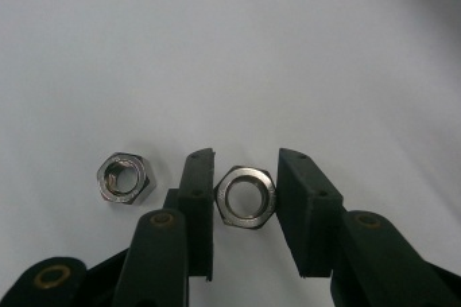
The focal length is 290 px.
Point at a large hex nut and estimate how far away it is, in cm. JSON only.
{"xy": [123, 160], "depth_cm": 12.1}
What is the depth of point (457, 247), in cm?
11.9
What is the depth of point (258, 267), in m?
0.12
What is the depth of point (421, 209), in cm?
12.2
